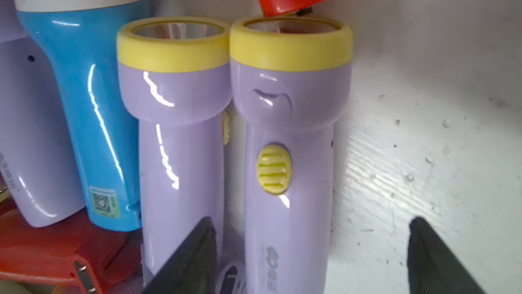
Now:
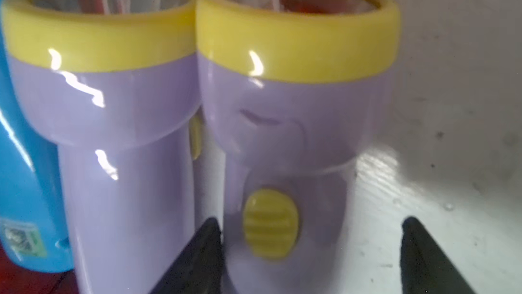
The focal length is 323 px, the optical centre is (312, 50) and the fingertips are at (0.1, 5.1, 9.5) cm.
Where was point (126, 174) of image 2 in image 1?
[183, 143]
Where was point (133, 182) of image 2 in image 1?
[186, 149]
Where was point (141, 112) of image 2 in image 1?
[195, 100]
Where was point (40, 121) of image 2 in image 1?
[133, 104]
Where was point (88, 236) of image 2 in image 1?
[155, 191]
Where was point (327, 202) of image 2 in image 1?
[310, 152]
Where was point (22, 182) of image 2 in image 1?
[108, 159]
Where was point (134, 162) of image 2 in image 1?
[189, 135]
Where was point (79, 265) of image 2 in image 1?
[144, 217]
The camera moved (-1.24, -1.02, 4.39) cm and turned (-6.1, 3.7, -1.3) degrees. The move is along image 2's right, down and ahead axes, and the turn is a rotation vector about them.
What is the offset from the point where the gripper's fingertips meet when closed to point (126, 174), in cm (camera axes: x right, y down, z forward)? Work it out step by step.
Match in image 1: (183, 143)
Lens distortion: small
Without the rotation = (183, 143) rotated by (6.1, -3.7, 1.3) degrees = (160, 106)
Disparity in y = 106 - 174 = -68 px
Pixels from centre = 106 - 50 = 56 px
Depth = (focal length * move down - pixels from centre * move ahead) / disparity = (323 * (-1.02) - 56 * 4.39) / (-68) = (-329.46 - 245.84) / (-68) = -575.3 / (-68) = 8.5 cm
Right of the camera: about -4.9 cm
Down from the camera: about 3.0 cm
From the fingertips = (right, down, depth) - fingertips = (-4.9, 3.0, 8.5) - (0.1, 5.1, 9.5) = (-5.0, -2.1, -1.0) cm
Is that point where the fingertips would close? no
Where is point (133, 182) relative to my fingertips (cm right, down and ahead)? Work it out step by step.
Match in image 1: (186, 149)
Lens distortion: small
Without the rotation = (186, 149) rotated by (6.1, -3.7, 1.3) degrees = (163, 112)
Disparity in y = 112 - 182 = -70 px
Pixels from centre = 112 - 50 = 62 px
Depth = (focal length * move down - pixels from centre * move ahead) / disparity = (323 * (-1.02) - 62 * 4.39) / (-70) = (-329.46 - 272.18) / (-70) = -601.64 / (-70) = 8.6 cm
Right of the camera: about -4.8 cm
Down from the camera: about 3.3 cm
From the fingertips = (right, down, depth) - fingertips = (-4.8, 3.3, 8.6) - (0.1, 5.1, 9.5) = (-4.9, -1.8, -0.9) cm
Is that point where the fingertips would close? no
